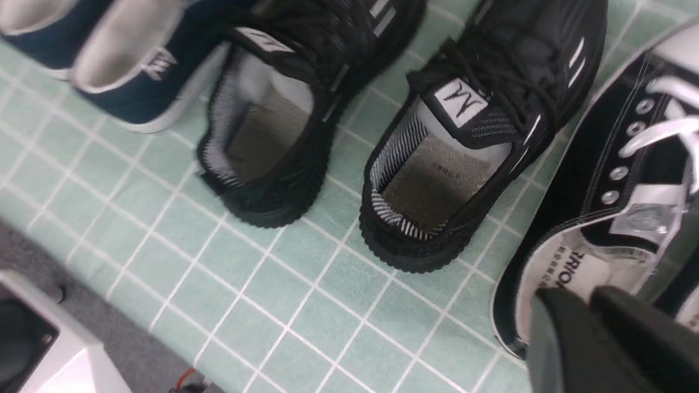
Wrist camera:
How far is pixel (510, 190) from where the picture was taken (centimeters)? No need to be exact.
43 cm
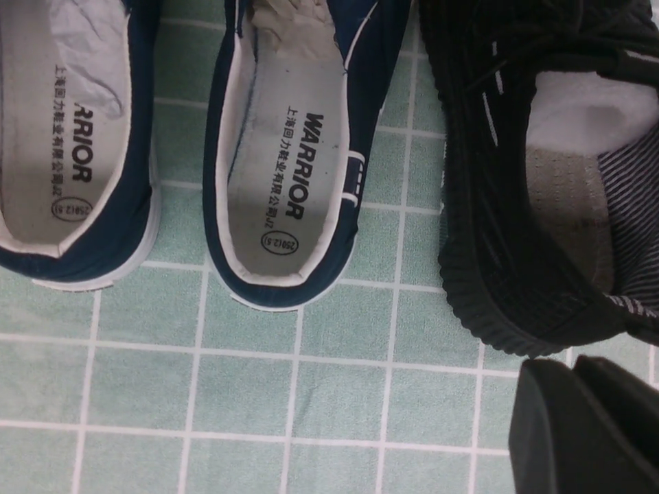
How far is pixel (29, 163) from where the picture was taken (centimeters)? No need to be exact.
26 cm
